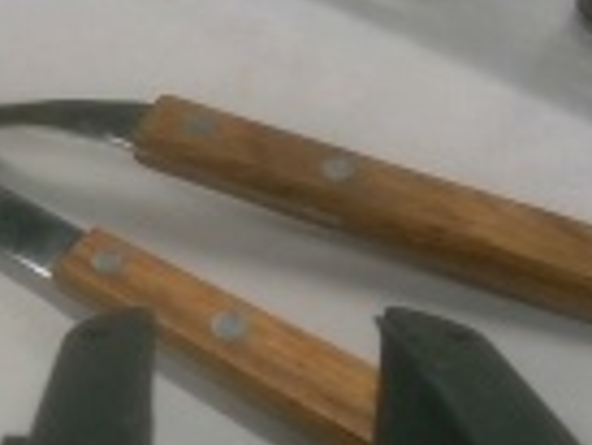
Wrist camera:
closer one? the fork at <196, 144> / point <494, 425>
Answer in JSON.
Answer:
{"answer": "point <494, 425>"}
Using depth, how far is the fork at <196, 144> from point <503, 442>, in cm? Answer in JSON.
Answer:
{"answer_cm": 10.9}
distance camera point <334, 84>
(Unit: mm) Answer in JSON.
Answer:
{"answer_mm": 217}
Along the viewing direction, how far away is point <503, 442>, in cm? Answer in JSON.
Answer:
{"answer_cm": 7.6}
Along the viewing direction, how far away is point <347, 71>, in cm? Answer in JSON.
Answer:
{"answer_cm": 22.0}
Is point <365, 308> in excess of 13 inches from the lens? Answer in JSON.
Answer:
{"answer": false}
